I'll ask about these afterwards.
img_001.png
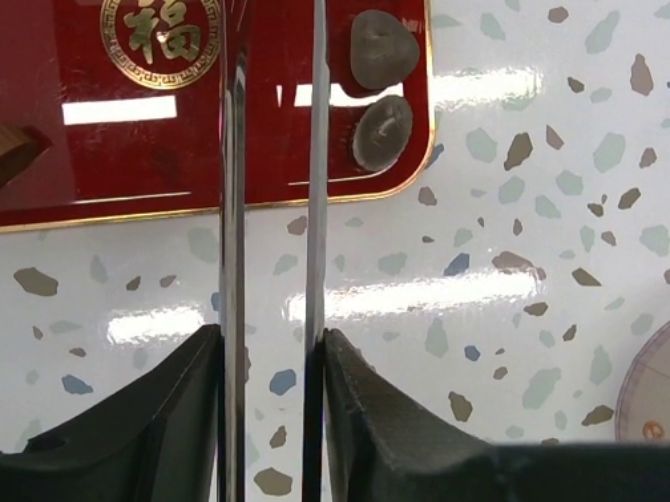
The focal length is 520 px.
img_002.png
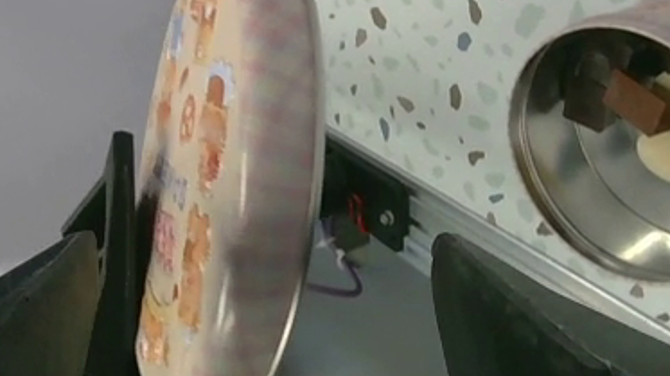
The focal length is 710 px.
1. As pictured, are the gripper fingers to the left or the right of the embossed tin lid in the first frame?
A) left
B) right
A)
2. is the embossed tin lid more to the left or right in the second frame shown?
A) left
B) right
A)
